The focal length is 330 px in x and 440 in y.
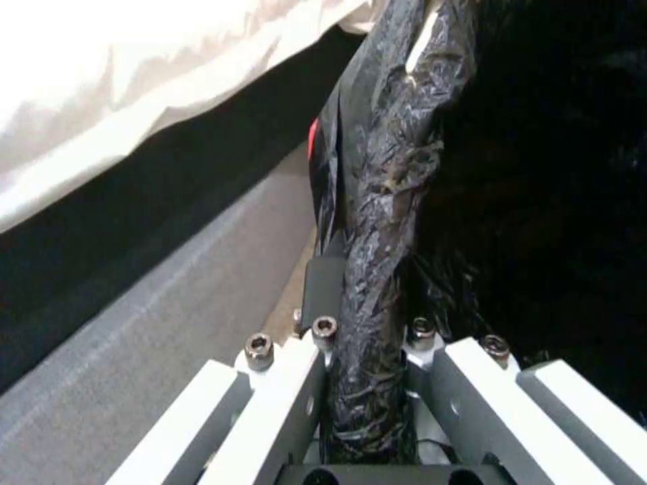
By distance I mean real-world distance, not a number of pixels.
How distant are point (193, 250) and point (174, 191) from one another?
6.5cm

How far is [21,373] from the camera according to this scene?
0.295 meters

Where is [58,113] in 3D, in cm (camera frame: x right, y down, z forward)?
(-19.5, -7.2, 23.6)

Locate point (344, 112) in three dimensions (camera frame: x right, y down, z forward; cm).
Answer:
(0.7, -3.7, 12.2)

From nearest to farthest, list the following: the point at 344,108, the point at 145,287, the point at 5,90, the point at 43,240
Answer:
the point at 344,108, the point at 5,90, the point at 43,240, the point at 145,287

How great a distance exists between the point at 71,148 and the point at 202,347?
0.252 meters

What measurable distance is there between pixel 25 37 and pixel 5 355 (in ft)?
0.665

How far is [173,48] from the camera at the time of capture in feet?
0.966

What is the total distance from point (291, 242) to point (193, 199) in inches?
9.49

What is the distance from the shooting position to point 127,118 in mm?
280

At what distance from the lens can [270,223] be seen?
1.807ft

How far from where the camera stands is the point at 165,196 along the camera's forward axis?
372 millimetres

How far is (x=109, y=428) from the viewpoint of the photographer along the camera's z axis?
13.59 inches

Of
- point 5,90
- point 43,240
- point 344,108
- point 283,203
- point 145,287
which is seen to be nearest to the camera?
point 344,108

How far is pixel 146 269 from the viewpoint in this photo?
0.376m

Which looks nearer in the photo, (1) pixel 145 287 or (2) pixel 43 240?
(2) pixel 43 240

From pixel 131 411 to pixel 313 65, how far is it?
441mm

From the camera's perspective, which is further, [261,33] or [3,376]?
[261,33]

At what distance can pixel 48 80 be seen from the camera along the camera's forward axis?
0.227 metres

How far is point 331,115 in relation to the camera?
0.436 ft

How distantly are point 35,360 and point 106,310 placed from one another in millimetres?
65

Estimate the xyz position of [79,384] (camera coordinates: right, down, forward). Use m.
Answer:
(-0.242, 0.103, 0.318)

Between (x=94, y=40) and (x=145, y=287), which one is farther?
(x=145, y=287)
